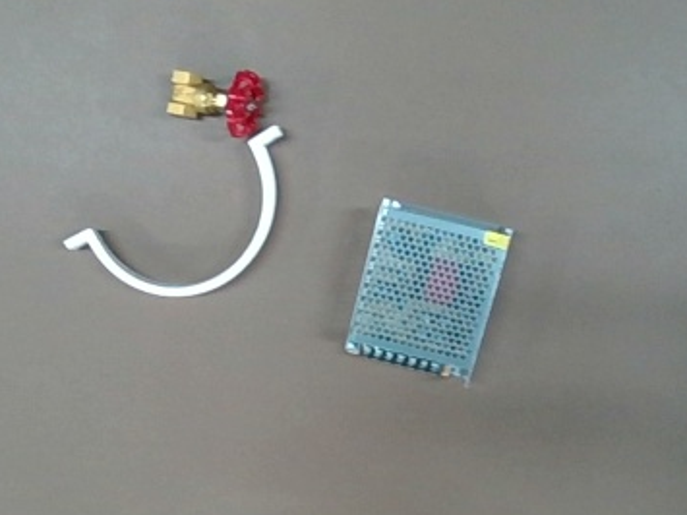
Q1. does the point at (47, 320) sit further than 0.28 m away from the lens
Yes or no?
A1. yes

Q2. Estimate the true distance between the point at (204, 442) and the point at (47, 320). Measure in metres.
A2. ~0.172 m

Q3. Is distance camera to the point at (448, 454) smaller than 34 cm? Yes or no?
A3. no

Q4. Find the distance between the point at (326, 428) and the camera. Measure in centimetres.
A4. It's about 63.9 cm away.

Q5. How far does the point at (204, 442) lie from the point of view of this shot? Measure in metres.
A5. I'd estimate 0.639 m.

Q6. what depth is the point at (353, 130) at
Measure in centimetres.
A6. Roughly 61.5 cm.

